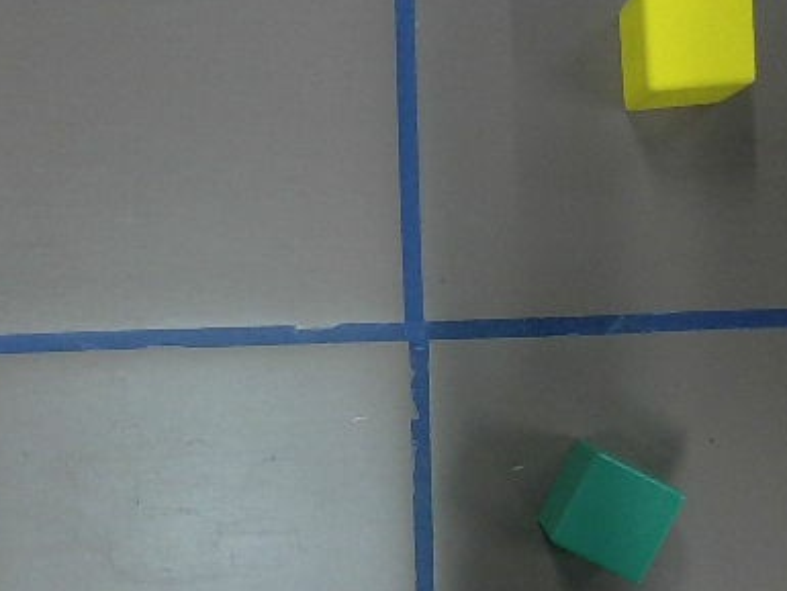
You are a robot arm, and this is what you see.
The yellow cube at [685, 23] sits 0.427 m from the camera.
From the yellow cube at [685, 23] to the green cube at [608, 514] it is 0.227 m.
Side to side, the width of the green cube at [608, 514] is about 0.060 m.
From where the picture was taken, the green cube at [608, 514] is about 0.452 m away.
